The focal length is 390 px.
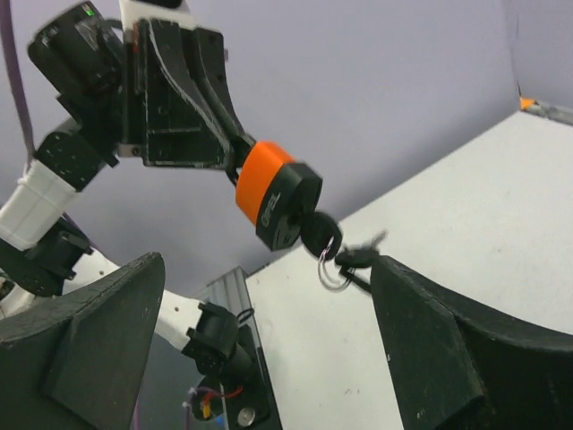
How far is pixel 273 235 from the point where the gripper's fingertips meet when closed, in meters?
0.048

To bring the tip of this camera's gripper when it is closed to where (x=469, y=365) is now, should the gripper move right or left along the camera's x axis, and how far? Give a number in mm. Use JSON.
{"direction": "right", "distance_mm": 44}

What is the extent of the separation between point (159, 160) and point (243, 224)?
595 millimetres

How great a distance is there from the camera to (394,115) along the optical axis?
829 millimetres

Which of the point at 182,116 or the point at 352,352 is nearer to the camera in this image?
the point at 182,116

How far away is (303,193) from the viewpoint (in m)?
0.192

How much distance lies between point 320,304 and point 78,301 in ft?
2.106

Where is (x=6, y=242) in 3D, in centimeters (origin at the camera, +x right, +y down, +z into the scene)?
(-35.8, 3.5, 48.2)

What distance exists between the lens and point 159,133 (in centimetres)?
26.2

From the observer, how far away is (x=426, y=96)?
82.8cm

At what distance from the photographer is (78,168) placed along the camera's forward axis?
1.254 ft

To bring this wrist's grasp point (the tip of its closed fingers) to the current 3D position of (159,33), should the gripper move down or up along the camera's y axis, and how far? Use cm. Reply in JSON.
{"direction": "up", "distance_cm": 13.8}

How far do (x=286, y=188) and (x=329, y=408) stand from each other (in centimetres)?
46.2

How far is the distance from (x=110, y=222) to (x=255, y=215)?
67.0 centimetres

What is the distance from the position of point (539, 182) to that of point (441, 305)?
0.706m

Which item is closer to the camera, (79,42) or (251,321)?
(79,42)

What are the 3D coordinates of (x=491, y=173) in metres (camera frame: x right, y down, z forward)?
(0.389, -0.079, 0.744)

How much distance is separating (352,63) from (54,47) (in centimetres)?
57.5

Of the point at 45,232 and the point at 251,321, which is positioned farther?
the point at 251,321

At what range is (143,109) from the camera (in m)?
0.269

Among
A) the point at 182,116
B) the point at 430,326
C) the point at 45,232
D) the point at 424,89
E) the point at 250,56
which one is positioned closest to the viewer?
the point at 430,326

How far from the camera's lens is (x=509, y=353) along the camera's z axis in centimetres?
6.5

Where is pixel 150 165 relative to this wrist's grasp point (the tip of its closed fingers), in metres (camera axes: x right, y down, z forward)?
(-0.086, -0.052, 0.116)

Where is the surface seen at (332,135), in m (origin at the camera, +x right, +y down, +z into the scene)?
(0.096, -0.165, 0.815)

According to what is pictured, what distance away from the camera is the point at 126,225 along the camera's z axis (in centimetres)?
79.0

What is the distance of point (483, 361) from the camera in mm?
73

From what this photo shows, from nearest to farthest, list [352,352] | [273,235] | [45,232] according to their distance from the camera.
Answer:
[273,235] → [45,232] → [352,352]
